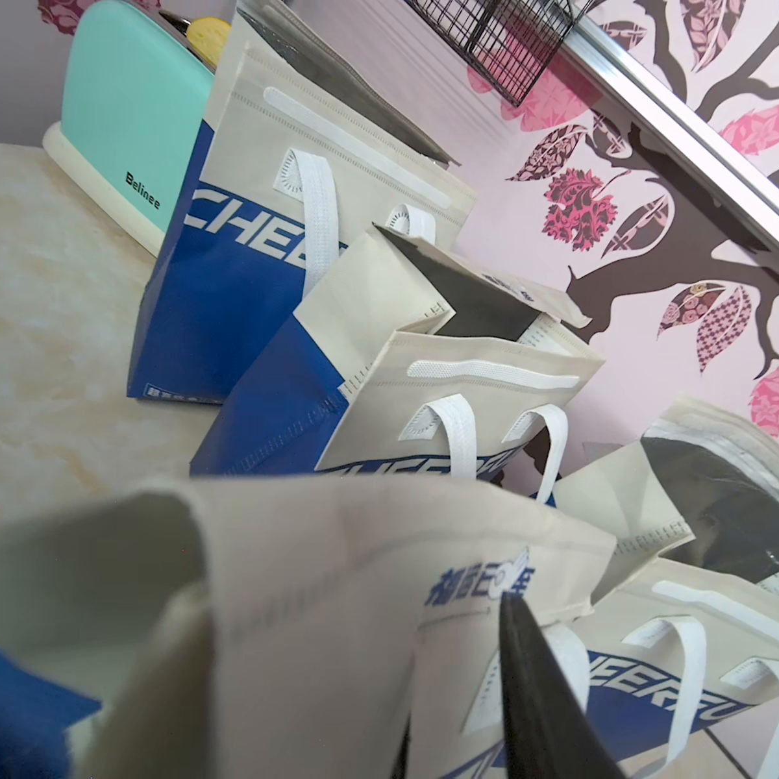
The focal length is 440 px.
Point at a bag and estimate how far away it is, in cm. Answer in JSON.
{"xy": [425, 361], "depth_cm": 21.7}
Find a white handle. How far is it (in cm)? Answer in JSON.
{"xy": [550, 415], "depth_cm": 27.9}
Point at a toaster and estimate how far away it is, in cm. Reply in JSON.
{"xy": [122, 136], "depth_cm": 43.4}
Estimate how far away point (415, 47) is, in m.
0.546
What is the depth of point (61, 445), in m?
0.322
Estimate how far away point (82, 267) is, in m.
0.427
